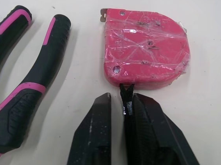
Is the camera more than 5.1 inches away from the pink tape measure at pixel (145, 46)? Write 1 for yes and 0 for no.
0

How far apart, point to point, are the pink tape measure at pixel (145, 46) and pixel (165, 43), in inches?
0.6 inches

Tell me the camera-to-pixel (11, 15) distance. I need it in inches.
4.3 inches

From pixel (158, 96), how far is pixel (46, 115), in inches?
3.0 inches

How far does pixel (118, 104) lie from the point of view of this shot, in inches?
4.0 inches

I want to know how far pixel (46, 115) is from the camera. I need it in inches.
3.7 inches

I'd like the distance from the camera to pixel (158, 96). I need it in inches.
4.2 inches

